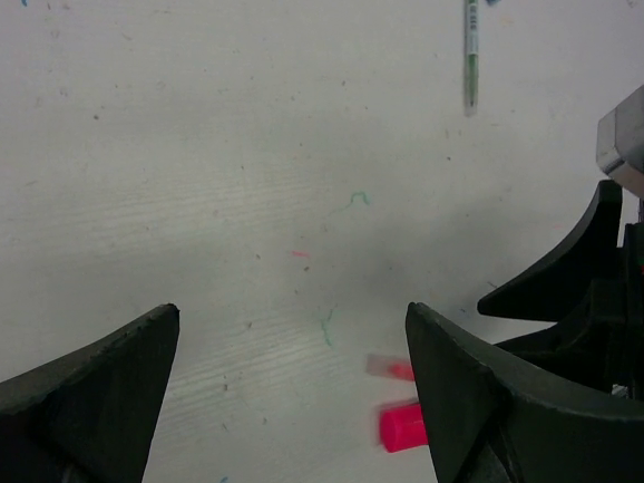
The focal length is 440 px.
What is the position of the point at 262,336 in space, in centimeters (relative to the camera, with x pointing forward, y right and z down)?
(25.5, -3.5, 5.6)

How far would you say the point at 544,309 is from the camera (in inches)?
10.63

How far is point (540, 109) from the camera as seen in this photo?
0.421 m

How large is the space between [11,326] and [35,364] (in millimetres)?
20

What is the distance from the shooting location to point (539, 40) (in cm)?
43.3

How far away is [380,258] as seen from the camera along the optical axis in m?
0.305

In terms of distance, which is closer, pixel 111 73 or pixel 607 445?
pixel 607 445

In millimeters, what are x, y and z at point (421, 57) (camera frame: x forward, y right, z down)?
(346, 80, -147)

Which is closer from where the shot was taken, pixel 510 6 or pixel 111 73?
pixel 111 73

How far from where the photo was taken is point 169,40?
246 mm

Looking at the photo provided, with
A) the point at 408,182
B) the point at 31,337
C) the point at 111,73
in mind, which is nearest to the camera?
the point at 31,337

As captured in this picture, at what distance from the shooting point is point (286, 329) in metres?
0.263

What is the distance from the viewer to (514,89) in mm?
403

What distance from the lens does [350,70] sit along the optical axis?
309mm

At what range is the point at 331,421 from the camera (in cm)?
27.2

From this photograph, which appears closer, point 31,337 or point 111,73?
point 31,337

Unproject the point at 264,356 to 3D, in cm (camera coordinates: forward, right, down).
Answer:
(25.4, -3.4, 6.7)

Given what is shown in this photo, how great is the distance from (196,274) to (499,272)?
0.830ft

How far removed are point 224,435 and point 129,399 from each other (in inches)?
5.83

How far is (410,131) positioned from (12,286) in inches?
10.64

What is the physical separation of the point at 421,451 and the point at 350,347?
0.096 meters

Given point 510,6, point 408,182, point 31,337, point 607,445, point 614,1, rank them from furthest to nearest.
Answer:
point 614,1 > point 510,6 > point 408,182 > point 31,337 > point 607,445

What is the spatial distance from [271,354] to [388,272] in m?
0.102
